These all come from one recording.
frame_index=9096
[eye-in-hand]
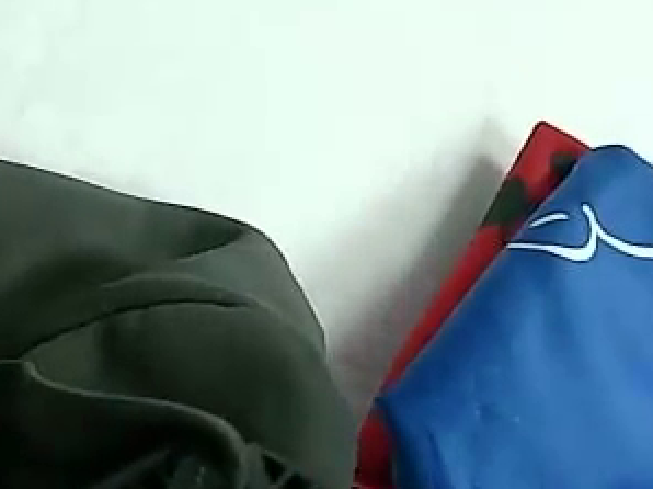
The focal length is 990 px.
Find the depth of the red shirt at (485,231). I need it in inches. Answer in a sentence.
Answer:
From the viewpoint of this photo, the red shirt at (485,231) is 11.2 inches away.
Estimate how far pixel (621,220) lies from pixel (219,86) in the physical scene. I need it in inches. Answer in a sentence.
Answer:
The vector from pixel (219,86) to pixel (621,220) has a length of 4.6 inches.
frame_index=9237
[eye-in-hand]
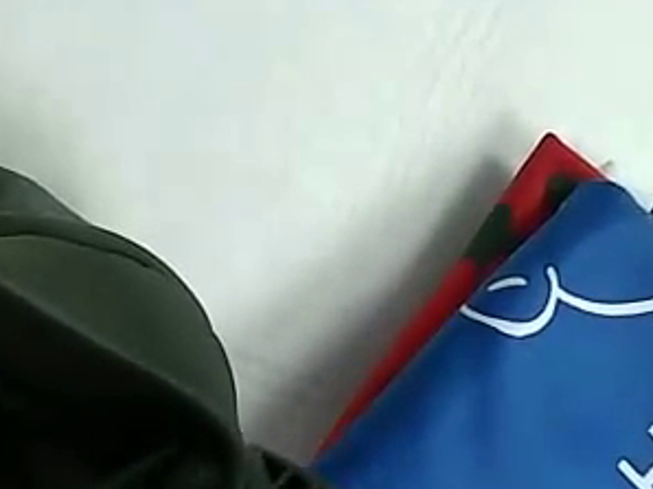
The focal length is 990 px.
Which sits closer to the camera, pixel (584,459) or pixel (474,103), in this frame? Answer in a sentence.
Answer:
Pixel (584,459) and pixel (474,103) differ in depth, and the closer of them is pixel (584,459).
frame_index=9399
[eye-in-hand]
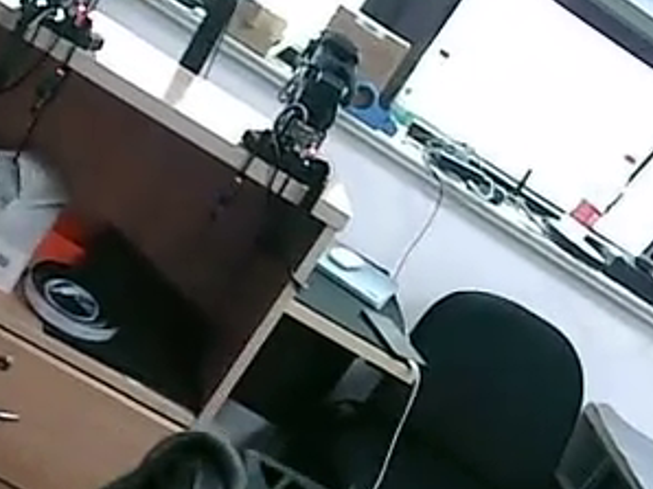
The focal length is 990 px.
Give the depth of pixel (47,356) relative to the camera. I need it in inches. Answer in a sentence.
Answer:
The distance from the camera to pixel (47,356) is 56.3 inches.
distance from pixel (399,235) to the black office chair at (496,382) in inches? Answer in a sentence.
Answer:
The distance separating pixel (399,235) and the black office chair at (496,382) is roughly 18.0 inches.
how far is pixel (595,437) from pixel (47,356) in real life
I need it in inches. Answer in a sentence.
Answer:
In the real scene, pixel (47,356) and pixel (595,437) are separated by 52.3 inches, point to point.
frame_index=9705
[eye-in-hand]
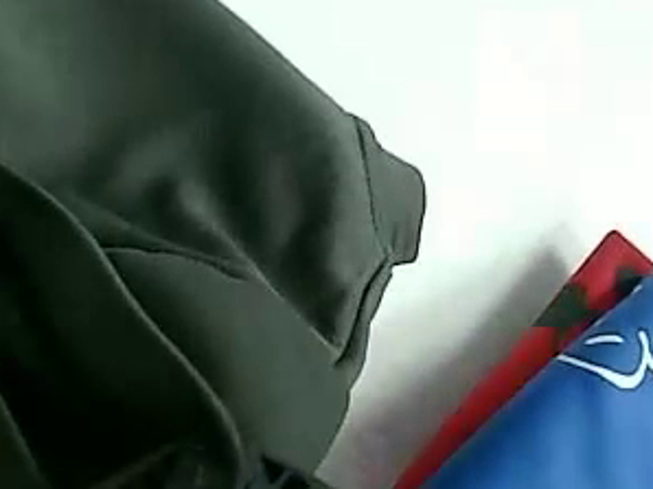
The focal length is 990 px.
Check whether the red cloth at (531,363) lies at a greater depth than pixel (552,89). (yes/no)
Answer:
no
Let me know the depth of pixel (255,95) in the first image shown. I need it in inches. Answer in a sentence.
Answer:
The estimated depth of pixel (255,95) in the first image shown from the camera is 11.4 inches.
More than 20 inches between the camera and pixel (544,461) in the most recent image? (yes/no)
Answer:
no
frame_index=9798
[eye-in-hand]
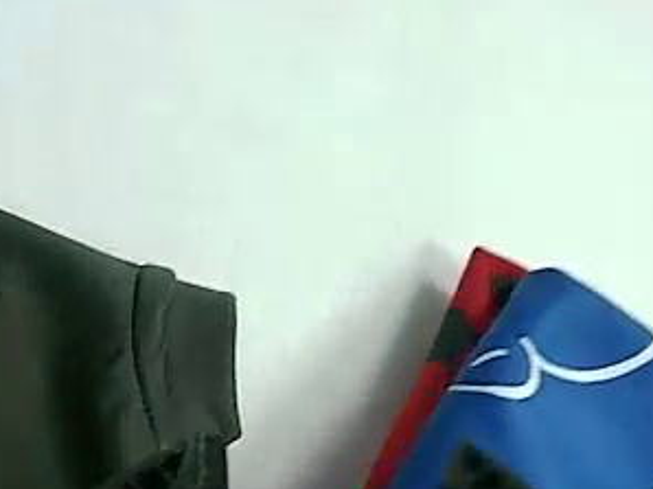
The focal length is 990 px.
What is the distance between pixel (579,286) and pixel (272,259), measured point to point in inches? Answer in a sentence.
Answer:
The distance from pixel (579,286) to pixel (272,259) is 3.5 inches.
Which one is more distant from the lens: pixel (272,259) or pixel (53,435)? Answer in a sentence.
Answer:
Of pixel (272,259) and pixel (53,435), the one farther from the camera is pixel (272,259).
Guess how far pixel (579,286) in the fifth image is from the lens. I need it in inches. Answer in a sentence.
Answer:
The z-distance from the camera to pixel (579,286) in the fifth image is 11.1 inches.
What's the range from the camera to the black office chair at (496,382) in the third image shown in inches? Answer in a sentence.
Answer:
Along the camera's viewing axis, the black office chair at (496,382) in the third image shown is 83.2 inches out.
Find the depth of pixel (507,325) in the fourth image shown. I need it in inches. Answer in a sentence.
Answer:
The camera is separated from pixel (507,325) in the fourth image shown by 12.3 inches.
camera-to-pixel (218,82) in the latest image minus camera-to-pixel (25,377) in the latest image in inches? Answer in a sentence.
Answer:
Taking pixel (25,377) in the latest image as the reference, pixel (218,82) in the latest image is farther away by 3.2 inches.
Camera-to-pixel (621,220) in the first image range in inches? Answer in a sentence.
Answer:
The depth of pixel (621,220) in the first image is 10.7 inches.
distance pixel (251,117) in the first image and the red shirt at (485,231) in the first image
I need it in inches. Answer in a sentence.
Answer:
distance from pixel (251,117) in the first image to the red shirt at (485,231) in the first image is roughly 2.9 inches
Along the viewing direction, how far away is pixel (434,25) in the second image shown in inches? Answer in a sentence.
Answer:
The distance from the camera to pixel (434,25) in the second image shown is 12.1 inches.
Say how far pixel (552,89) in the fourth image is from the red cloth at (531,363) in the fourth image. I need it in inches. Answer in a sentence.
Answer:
The 3D distance between pixel (552,89) in the fourth image and the red cloth at (531,363) in the fourth image comes to 4.2 inches.
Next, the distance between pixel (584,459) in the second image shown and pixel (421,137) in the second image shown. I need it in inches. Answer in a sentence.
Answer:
Taking depth into account, pixel (584,459) in the second image shown and pixel (421,137) in the second image shown are 4.2 inches apart.
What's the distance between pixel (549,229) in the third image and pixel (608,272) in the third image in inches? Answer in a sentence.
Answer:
Taking depth into account, pixel (549,229) in the third image and pixel (608,272) in the third image are 6.7 inches apart.
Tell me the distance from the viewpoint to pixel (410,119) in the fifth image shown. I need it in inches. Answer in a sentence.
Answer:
In camera coordinates, pixel (410,119) in the fifth image shown has a depth of 13.5 inches.
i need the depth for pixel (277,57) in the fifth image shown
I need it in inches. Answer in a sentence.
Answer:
Pixel (277,57) in the fifth image shown is at a depth of 13.1 inches.
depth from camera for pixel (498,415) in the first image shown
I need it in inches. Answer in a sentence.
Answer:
The distance between the camera and pixel (498,415) in the first image shown comes out to 8.6 inches.
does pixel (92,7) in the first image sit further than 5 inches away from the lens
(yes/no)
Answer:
yes
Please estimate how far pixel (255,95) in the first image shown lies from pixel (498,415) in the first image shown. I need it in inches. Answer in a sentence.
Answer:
The actual distance between pixel (255,95) in the first image shown and pixel (498,415) in the first image shown is close to 4.9 inches.
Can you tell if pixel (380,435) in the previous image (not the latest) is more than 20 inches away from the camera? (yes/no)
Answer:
no
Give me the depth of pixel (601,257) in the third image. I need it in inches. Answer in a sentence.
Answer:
The scene depth at pixel (601,257) in the third image is 96.2 inches.
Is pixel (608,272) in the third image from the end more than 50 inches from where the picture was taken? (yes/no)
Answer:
yes
